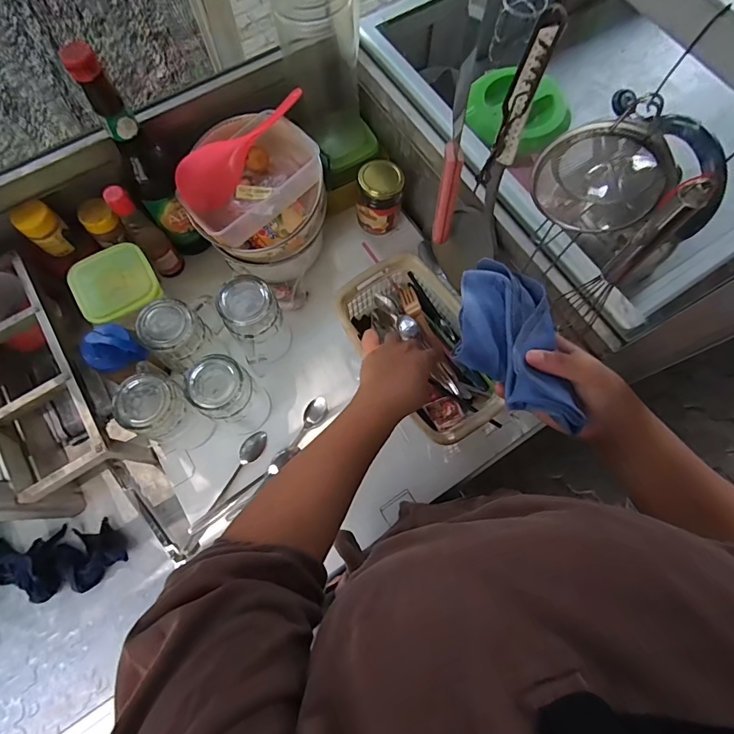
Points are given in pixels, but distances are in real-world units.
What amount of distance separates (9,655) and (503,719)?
623 millimetres

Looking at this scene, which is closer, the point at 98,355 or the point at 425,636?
the point at 425,636

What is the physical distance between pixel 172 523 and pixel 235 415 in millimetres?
184

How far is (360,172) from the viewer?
0.599 metres

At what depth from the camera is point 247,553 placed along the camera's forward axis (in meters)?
0.302

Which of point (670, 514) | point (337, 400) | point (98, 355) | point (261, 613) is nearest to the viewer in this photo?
point (261, 613)

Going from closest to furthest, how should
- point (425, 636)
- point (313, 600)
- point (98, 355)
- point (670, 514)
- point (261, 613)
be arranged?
point (425, 636), point (261, 613), point (313, 600), point (670, 514), point (98, 355)

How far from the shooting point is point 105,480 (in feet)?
1.839

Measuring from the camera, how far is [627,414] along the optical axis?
0.371 meters

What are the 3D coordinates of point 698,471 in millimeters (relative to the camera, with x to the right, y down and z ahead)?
(286, 90, 366)

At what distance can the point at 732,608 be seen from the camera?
0.192 metres

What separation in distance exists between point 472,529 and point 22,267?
60.9 centimetres

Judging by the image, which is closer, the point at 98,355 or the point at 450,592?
the point at 450,592

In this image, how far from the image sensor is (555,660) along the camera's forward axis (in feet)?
0.599

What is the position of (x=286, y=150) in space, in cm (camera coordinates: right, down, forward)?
(-11.1, -29.6, 58.2)

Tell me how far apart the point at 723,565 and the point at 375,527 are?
1.233ft

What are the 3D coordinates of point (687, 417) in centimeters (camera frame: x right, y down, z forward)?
(106.0, 16.6, 140.0)

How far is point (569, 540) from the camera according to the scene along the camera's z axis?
236 mm

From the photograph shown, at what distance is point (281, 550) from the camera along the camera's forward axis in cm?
31.9

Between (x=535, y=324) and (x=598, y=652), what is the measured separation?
0.261 m

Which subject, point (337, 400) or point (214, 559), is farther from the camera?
point (337, 400)

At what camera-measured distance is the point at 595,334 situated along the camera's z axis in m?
0.440

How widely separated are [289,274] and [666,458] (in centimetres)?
46.2
